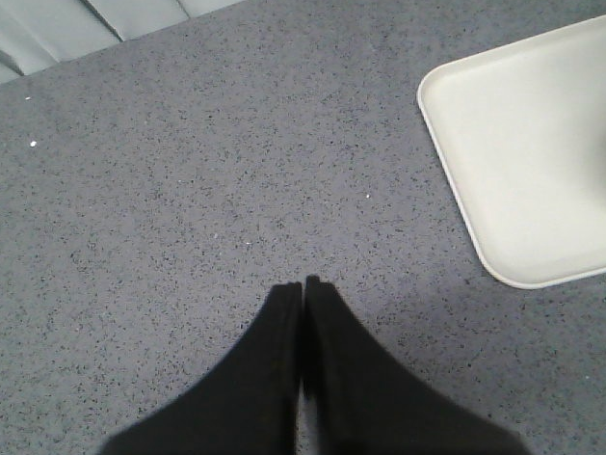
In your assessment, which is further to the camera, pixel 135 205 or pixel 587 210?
pixel 135 205

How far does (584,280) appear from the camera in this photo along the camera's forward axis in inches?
13.53

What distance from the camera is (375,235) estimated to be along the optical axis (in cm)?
39.7

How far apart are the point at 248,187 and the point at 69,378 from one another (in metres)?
0.23

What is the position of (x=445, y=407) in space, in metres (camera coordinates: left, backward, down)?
(-0.020, -0.069, 0.025)

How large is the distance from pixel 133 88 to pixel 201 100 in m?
0.09

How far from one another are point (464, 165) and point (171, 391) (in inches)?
11.98

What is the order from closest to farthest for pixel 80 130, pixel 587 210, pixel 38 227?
pixel 587 210 < pixel 38 227 < pixel 80 130

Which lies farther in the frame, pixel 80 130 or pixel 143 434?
pixel 80 130

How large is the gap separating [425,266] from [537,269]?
3.12 inches

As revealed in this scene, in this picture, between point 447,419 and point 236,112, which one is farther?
point 236,112

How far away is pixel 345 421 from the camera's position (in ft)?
0.21

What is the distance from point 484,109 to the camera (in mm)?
418

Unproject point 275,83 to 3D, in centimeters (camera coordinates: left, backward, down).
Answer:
(3.0, -49.3, -15.2)

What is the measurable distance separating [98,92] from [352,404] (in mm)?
571

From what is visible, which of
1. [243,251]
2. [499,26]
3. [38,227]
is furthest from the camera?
[38,227]

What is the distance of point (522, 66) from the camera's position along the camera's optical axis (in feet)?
1.40

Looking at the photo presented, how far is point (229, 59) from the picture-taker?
523mm

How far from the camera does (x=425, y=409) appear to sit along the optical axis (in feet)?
0.22

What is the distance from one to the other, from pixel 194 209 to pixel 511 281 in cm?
28.1

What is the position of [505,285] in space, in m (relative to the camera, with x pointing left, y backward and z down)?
(-0.150, -0.356, 0.043)

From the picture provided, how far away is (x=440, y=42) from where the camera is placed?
0.46 meters

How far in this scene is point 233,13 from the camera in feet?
1.81
